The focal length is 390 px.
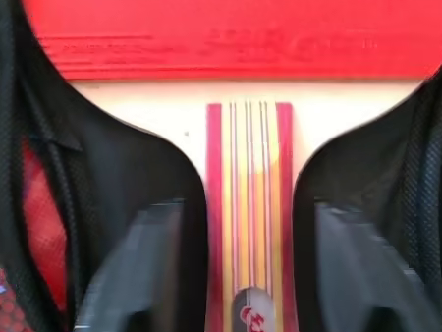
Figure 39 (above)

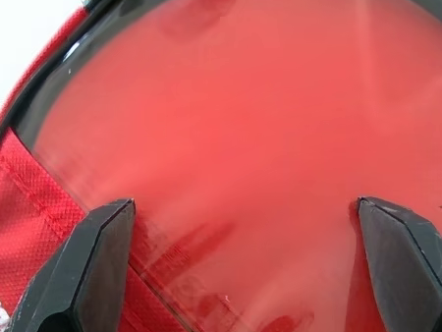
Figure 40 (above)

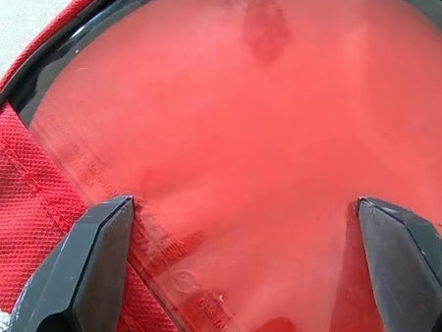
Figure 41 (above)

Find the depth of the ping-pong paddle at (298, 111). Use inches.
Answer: approximately 5.5 in
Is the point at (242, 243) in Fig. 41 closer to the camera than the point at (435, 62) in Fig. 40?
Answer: yes
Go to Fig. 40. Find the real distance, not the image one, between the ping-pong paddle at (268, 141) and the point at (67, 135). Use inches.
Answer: approximately 2.9 in
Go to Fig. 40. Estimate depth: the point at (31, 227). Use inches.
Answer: approximately 4.7 in
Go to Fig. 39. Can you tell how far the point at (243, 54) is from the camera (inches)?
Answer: approximately 4.2 in
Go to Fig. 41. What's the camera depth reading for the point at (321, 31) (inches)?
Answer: approximately 5.9 in
